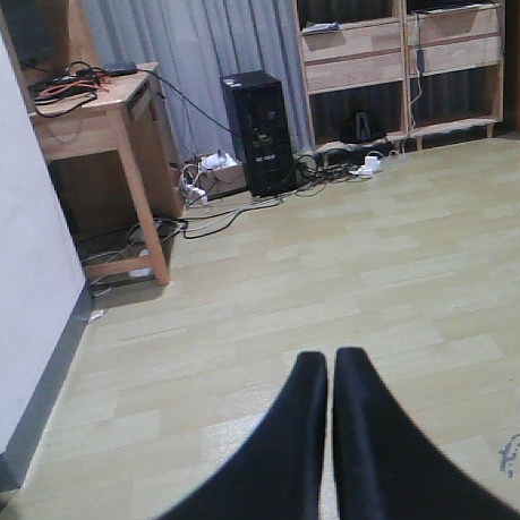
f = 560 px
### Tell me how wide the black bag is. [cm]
23.1

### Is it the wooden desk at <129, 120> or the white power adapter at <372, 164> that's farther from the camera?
white power adapter

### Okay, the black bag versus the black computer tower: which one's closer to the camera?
black computer tower

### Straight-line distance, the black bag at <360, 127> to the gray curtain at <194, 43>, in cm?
110.3

